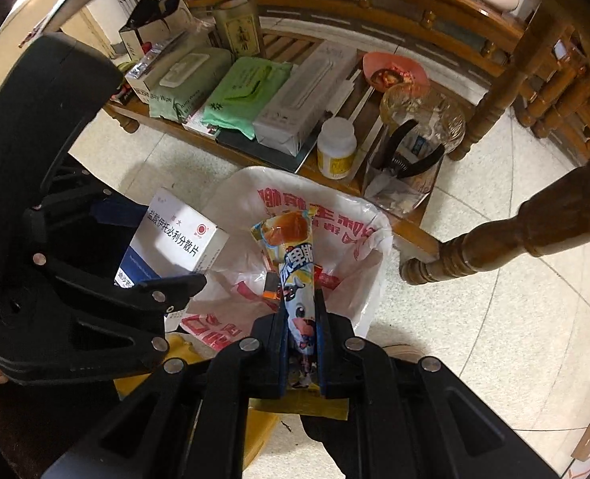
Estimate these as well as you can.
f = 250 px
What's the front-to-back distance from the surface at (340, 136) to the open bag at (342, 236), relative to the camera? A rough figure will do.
About 9 cm.
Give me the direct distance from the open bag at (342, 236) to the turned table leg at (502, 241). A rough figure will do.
About 22 cm.
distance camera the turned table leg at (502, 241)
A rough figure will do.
About 18 cm.
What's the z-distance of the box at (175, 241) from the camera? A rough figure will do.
About 14 cm.
